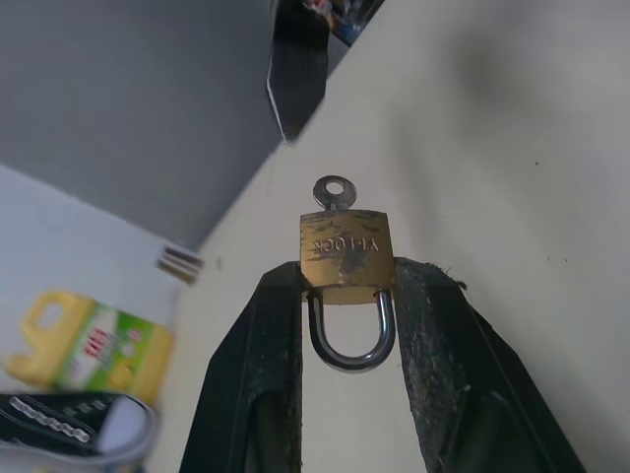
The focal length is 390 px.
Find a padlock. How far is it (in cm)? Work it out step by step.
Position in the image: (346, 255)
Edges: (304, 279), (394, 266)
Size in pixels = √((394 - 304)² + (279 - 266)²) = 91 px
True size ≈ 2.2 cm
Depth = focal length · true size / size in pixels = 390 · 2.2 / 91 = 9.4 cm
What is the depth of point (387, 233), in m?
0.097
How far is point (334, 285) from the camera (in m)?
0.091
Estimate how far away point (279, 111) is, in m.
0.168
